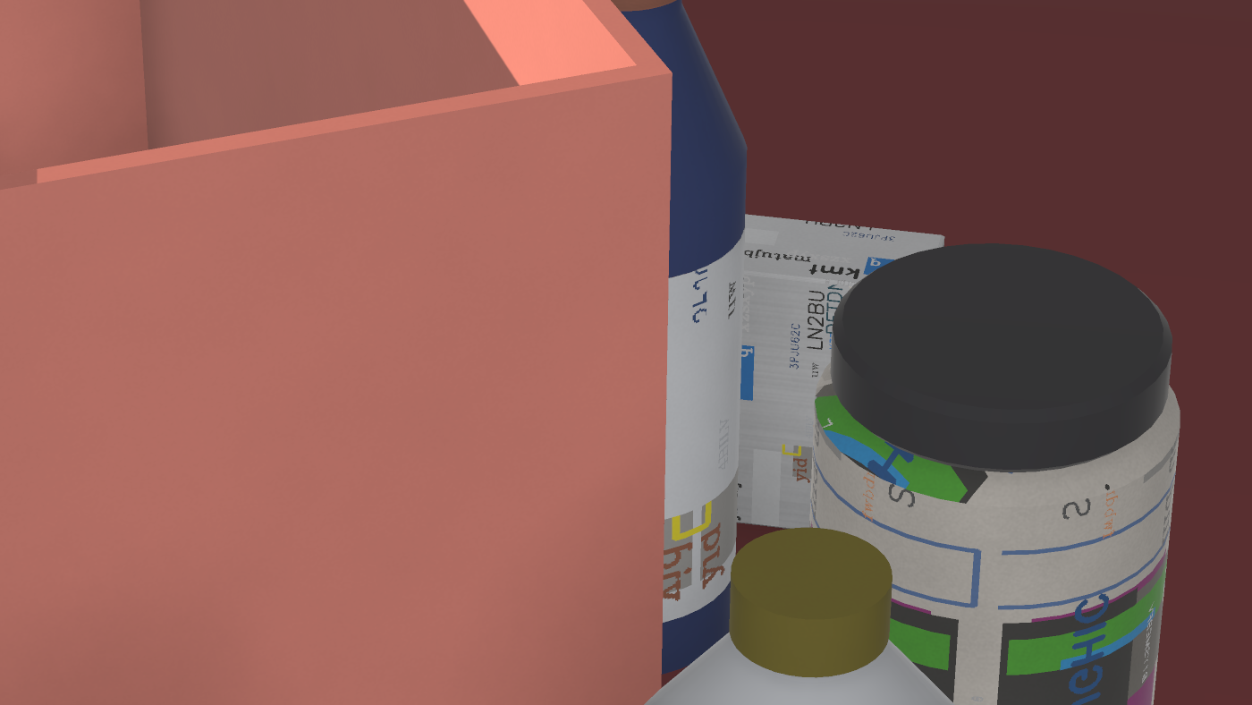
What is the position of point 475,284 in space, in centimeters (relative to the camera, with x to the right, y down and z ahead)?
(-2.8, -1.3, 76.5)

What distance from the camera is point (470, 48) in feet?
2.81

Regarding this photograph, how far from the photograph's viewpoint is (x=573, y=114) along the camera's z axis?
2.473 ft

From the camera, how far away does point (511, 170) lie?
29.72 inches

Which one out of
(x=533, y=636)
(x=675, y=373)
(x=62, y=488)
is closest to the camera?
(x=62, y=488)

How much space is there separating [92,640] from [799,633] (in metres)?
0.13

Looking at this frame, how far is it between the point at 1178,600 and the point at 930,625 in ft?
0.55

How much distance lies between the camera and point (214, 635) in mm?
783

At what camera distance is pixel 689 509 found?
3.116ft

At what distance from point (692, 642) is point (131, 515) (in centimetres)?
23.8

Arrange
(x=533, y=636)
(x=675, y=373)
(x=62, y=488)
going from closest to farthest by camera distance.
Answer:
(x=62, y=488)
(x=533, y=636)
(x=675, y=373)

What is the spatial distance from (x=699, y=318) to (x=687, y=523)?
0.05 metres

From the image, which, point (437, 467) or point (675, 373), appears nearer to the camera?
point (437, 467)

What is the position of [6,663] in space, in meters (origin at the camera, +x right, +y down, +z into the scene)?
(-0.115, 0.058, 0.768)

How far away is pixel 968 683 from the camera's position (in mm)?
853

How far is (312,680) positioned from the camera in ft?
2.61

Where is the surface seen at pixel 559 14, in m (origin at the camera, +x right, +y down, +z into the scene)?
(-0.013, -0.065, 0.797)

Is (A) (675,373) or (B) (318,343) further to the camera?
(A) (675,373)

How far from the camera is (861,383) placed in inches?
32.96

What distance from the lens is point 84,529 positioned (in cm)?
76.0

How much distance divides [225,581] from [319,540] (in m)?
0.02

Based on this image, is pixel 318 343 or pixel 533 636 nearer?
pixel 318 343

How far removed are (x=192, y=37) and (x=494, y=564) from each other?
0.33 meters
